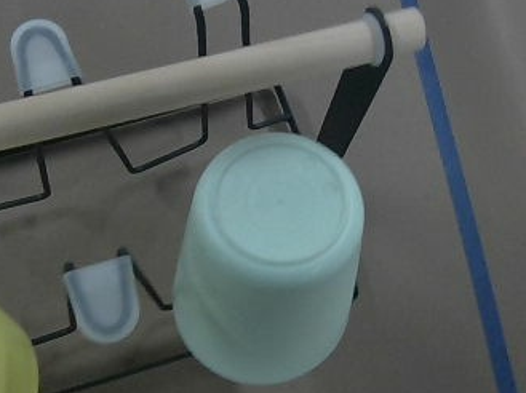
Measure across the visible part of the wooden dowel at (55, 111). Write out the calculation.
Real size ≈ 1.2 cm
Edges: (51, 93), (61, 135)
Size in the image = √((61 - 51)² + (135 - 93)²) = 43 px
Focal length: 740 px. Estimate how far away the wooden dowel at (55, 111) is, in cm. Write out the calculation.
Depth = focal length · real size / size in the image = 740 · 1.2 / 43 = 20.7 cm
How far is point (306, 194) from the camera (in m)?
0.212
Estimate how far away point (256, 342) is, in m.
0.232
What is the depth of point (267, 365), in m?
0.241
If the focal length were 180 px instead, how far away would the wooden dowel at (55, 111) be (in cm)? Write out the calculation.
Depth = focal length · real size / size in the image = 180 · 1.2 / 43 = 5.0 cm
